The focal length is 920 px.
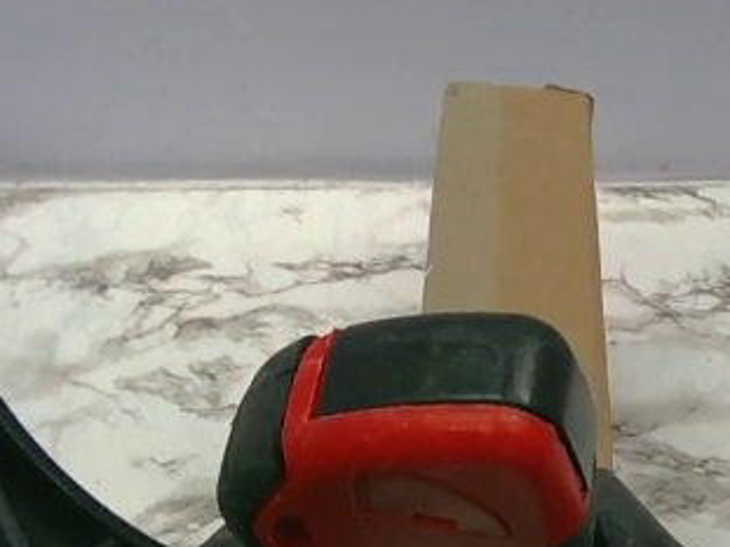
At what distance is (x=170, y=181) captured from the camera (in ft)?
2.18

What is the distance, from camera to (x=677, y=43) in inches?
22.17

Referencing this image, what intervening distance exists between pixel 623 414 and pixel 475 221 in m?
0.23

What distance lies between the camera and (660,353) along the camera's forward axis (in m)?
0.52

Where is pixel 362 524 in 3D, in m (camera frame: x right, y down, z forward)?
(0.000, 0.026, 0.095)

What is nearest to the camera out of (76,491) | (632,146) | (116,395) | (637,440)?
(76,491)

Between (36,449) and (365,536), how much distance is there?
0.12 metres

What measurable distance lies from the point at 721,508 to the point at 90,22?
461mm

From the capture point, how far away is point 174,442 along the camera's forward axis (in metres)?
0.51

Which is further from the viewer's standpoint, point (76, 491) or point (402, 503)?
point (76, 491)

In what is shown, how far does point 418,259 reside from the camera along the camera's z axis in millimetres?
590

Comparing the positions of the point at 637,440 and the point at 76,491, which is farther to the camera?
the point at 637,440

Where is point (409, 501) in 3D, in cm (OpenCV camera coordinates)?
(0.4, 2.3, 9.0)

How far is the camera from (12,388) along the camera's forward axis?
1.792 ft

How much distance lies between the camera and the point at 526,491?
0.09 m

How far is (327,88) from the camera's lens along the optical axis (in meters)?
0.61

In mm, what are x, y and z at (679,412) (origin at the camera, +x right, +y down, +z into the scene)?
(174, 76, 488)

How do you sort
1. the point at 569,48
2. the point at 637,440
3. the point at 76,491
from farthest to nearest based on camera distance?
the point at 569,48, the point at 637,440, the point at 76,491

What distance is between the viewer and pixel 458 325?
0.296ft

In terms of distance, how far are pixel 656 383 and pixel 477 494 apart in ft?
1.46

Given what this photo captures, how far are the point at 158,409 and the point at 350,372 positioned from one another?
0.45 metres

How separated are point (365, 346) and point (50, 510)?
0.13 meters

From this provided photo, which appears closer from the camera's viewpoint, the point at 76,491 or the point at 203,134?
the point at 76,491
